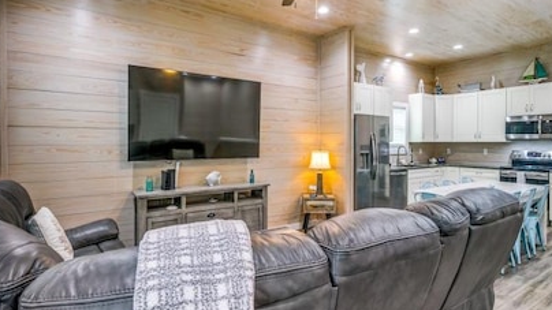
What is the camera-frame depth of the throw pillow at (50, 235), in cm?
191.0
